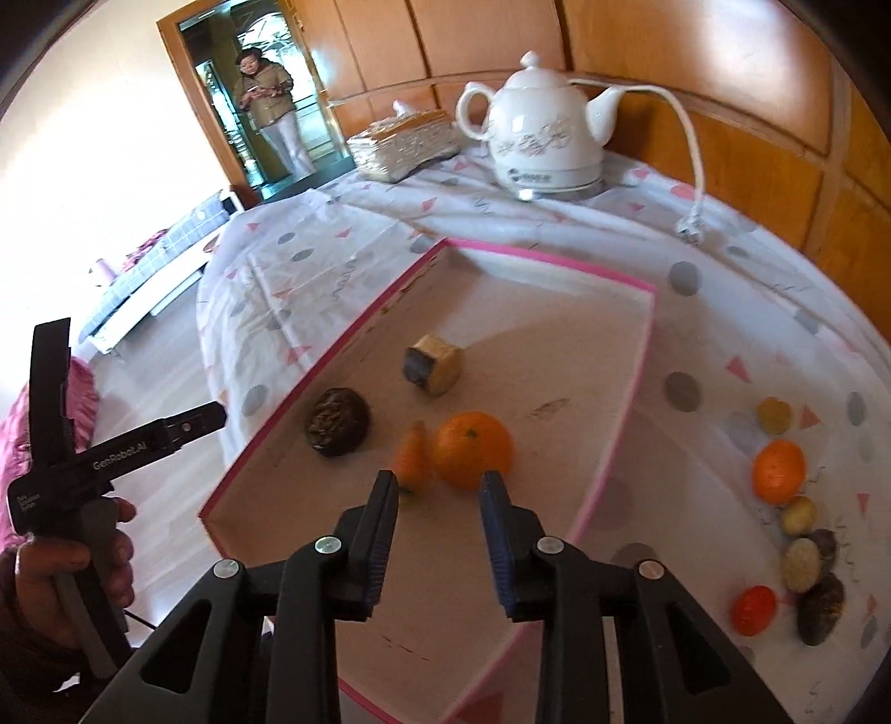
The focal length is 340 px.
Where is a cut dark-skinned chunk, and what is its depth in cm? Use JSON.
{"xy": [433, 364], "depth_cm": 19.7}
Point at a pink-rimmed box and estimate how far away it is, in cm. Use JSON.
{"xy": [629, 390], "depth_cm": 16.2}
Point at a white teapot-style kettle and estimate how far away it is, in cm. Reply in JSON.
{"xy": [543, 133], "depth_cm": 29.2}
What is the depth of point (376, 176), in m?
0.52
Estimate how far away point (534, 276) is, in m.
0.26
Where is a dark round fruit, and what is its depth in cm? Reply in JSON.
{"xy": [338, 421], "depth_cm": 19.8}
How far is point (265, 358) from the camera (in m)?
0.29
